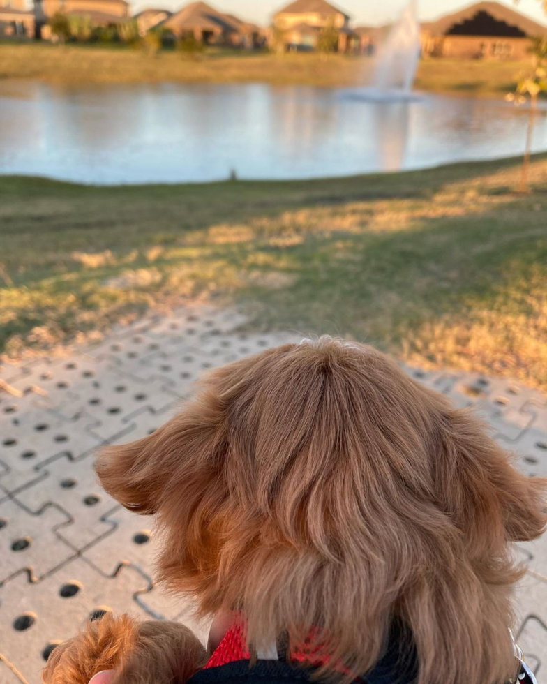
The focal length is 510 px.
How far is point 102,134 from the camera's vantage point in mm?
28688

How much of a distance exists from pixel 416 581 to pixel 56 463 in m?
2.79

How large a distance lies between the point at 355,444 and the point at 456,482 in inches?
10.7

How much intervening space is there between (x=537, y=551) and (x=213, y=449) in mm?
2333

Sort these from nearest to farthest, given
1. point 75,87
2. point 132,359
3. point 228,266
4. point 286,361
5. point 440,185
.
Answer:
point 286,361 → point 132,359 → point 228,266 → point 440,185 → point 75,87

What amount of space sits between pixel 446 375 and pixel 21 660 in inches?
140

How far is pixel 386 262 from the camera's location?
7.04 m

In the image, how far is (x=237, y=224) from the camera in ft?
35.4

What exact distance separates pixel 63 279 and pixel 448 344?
457 cm

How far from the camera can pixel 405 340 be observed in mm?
4969

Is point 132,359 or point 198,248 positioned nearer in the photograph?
point 132,359

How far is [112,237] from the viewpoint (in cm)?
966

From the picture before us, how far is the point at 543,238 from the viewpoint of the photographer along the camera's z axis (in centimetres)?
761

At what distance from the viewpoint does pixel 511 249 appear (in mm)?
7137

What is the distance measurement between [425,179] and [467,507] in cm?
1868

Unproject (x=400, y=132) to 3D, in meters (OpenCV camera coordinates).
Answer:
(8.73, -14.46, 35.34)

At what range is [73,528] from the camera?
2.82m

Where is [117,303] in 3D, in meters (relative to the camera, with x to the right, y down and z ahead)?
(-1.72, -0.43, 5.65)

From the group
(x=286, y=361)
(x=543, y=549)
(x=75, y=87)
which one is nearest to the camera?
(x=286, y=361)

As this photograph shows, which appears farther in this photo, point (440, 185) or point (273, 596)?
point (440, 185)

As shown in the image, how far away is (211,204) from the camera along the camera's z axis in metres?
13.9

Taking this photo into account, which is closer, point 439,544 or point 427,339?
point 439,544

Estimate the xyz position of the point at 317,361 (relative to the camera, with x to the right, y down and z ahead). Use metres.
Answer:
(0.11, 0.05, 1.25)
